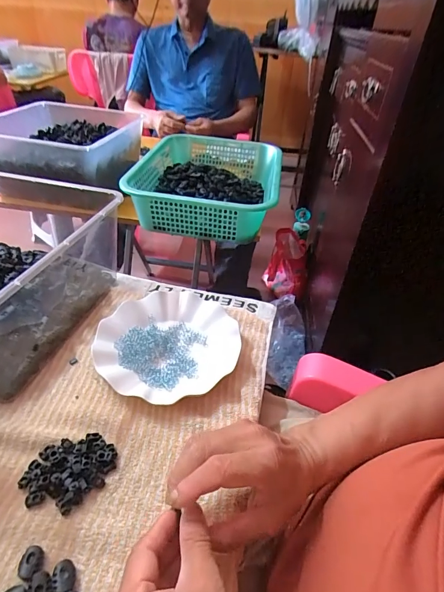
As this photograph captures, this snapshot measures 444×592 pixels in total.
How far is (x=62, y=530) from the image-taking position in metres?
0.31

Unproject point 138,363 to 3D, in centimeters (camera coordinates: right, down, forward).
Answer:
(-10.4, 8.3, 44.2)

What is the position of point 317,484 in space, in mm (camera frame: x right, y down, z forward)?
(83, 164, 311)

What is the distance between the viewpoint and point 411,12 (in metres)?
0.72

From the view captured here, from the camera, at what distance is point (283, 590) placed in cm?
30.1

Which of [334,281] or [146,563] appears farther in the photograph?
[334,281]

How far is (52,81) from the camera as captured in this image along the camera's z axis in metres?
2.07

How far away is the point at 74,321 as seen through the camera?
48.8 cm

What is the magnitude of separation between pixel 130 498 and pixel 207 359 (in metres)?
0.18

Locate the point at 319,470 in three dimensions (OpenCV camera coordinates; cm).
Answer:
(8.7, 15.6, 31.6)

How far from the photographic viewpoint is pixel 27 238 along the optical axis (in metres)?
1.81

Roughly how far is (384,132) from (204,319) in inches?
22.03

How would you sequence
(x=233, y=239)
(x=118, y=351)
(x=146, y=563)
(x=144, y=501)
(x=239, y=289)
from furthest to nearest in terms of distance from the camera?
1. (x=239, y=289)
2. (x=233, y=239)
3. (x=118, y=351)
4. (x=144, y=501)
5. (x=146, y=563)

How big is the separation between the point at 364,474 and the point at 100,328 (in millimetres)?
346

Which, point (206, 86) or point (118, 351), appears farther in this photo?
point (206, 86)

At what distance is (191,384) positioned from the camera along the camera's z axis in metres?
0.42

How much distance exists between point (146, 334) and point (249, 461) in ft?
0.83

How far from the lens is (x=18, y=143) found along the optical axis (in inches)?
27.16

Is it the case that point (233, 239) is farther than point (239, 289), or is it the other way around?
point (239, 289)

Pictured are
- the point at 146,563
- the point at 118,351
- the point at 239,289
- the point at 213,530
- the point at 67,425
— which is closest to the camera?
the point at 146,563

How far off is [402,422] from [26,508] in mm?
361

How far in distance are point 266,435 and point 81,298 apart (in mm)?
327

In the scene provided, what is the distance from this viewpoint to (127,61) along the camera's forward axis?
145.1 centimetres
